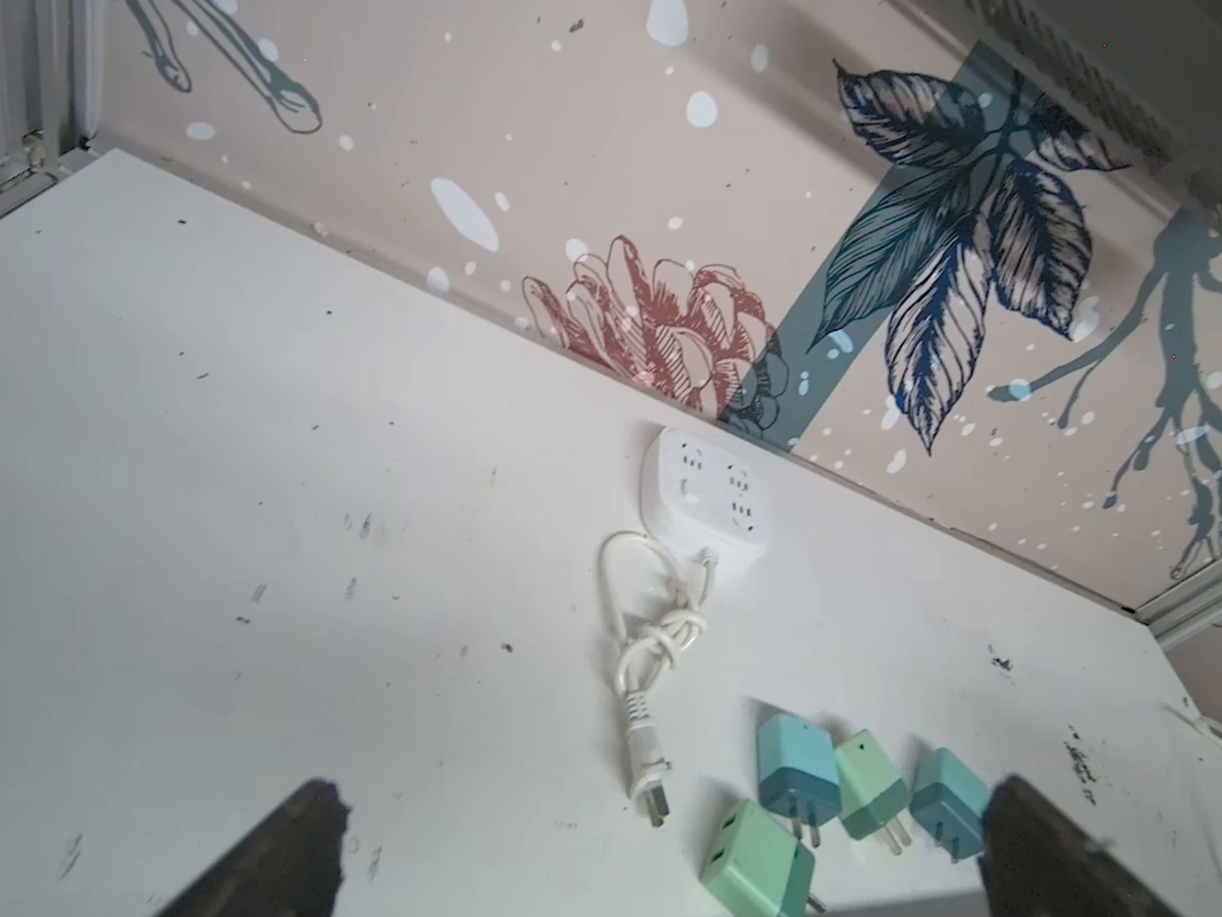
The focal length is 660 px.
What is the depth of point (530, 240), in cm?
53.8
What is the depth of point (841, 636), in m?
0.501
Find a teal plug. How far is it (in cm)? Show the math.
Location: (951, 795)
Opposite edges: (925, 830), (979, 779)
Apparent size = √((979 - 925)² + (830 - 779)²) = 74 px
True size ≈ 4.9 cm
Distance from the camera = focal length · true size / apparent size = 660 · 4.9 / 74 = 43.7 cm
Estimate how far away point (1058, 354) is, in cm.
62.4
